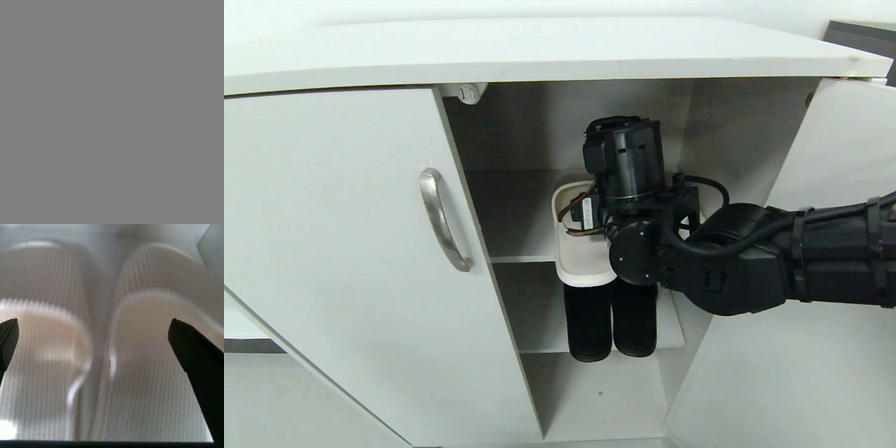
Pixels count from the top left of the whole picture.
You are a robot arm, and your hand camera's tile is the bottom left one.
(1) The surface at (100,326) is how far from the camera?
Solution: Estimated at 0.203 m.
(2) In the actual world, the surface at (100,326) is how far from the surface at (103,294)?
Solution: I'd say 0.039 m.
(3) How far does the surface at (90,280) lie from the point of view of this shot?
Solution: It's roughly 0.221 m from the lens.
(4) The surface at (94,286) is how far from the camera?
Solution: Estimated at 0.220 m.
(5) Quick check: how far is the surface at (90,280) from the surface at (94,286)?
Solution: Best guess: 0.008 m.
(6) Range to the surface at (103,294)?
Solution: Depth: 0.220 m.
